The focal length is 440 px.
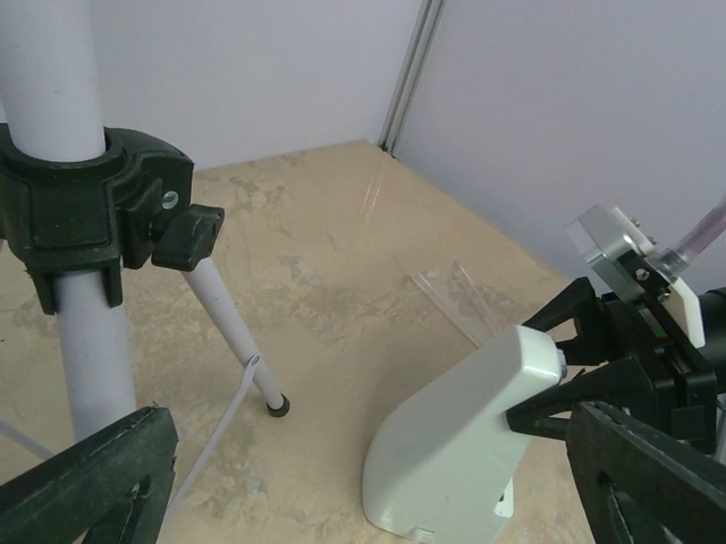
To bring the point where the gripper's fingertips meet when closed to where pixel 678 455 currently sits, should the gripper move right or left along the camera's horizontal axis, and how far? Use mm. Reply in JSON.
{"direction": "right", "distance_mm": 46}

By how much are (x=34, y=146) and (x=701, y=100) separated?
737mm

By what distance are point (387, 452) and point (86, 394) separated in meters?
0.274

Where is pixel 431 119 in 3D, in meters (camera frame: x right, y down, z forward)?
(0.131, -0.301, 0.864)

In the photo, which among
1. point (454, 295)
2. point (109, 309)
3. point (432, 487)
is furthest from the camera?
point (454, 295)

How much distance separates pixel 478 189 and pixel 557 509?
0.581m

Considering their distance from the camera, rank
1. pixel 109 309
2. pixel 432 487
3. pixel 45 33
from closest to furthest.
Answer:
pixel 45 33
pixel 109 309
pixel 432 487

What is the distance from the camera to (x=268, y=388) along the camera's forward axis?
0.330 metres

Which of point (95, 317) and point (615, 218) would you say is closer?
point (95, 317)

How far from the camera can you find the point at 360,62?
0.762 m

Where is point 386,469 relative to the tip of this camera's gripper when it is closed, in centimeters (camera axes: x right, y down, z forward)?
(1.6, 11.9, 24.8)

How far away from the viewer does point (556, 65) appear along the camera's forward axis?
685 mm

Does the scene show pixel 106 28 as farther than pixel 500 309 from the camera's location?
No

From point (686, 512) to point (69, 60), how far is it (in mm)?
140

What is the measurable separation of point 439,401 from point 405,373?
16.4 centimetres

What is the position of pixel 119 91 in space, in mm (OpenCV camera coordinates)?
(-287, -214, 515)

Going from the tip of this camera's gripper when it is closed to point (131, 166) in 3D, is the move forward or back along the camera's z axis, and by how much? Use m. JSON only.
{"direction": "forward", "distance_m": 0.020}

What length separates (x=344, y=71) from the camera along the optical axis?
0.750 metres

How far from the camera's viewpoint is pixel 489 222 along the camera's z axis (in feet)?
2.565

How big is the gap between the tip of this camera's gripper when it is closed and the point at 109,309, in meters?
0.072

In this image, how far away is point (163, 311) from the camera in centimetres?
45.5

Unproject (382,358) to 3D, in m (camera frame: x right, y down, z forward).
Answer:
(0.020, 0.094, 0.486)

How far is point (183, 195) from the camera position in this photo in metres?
0.139

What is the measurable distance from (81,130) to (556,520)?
461 millimetres

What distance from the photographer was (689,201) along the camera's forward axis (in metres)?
0.625

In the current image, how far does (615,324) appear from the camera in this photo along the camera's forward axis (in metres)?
0.258

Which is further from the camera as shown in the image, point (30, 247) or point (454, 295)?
point (454, 295)
